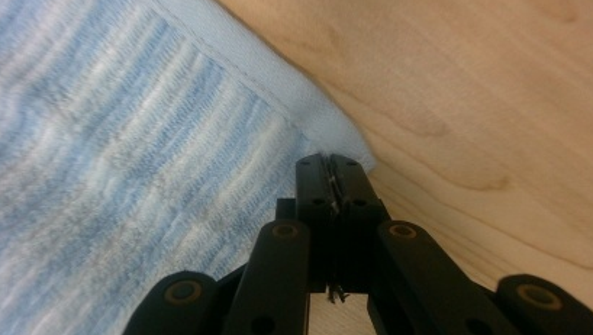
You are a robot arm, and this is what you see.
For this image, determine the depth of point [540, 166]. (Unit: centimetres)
~12 cm
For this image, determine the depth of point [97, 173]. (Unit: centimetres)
~11 cm
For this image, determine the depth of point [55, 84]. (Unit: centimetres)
~10 cm
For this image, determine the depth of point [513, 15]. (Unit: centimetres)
~11 cm
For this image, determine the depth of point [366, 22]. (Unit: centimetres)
~10 cm
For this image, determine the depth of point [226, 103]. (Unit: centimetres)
~11 cm
